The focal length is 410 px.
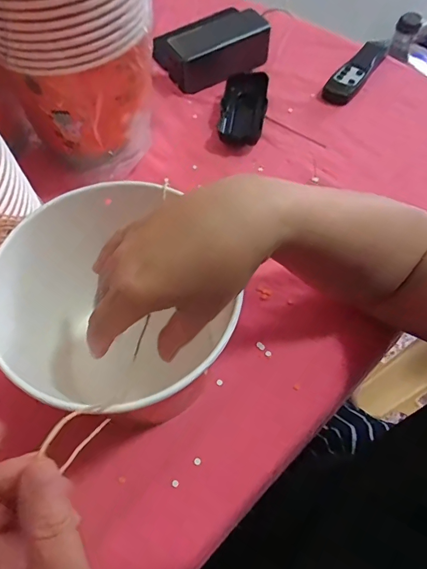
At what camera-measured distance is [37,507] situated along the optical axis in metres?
0.15

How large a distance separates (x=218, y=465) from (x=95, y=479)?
3.94 inches

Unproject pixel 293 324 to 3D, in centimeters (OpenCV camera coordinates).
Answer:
(7.1, 3.8, 38.4)

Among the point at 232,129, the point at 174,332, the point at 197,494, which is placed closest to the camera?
the point at 174,332

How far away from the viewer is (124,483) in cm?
31.4

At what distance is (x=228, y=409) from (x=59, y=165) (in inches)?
13.54

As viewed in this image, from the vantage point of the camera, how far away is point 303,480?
0.49 meters

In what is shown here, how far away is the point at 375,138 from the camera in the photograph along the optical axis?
0.51 metres

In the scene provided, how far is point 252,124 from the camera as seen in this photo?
0.50 metres

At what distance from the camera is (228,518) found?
310 mm

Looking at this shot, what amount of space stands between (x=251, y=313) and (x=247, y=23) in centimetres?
39.7

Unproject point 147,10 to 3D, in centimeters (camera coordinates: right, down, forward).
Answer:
(-6.0, -23.9, 36.6)

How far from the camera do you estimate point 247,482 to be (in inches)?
12.75

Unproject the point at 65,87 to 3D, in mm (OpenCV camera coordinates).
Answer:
(-139, -182, 377)

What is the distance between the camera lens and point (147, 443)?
331mm

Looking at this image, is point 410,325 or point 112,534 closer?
point 112,534

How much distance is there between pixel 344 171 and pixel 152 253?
13.99 inches

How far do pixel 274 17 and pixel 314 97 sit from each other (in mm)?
172

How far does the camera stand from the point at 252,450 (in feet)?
1.10

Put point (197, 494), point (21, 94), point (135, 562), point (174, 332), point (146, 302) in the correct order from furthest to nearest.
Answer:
1. point (21, 94)
2. point (197, 494)
3. point (135, 562)
4. point (174, 332)
5. point (146, 302)

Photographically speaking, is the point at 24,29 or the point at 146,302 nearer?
the point at 146,302

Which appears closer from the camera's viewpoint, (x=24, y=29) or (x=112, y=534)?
(x=112, y=534)

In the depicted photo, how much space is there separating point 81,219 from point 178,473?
0.21m
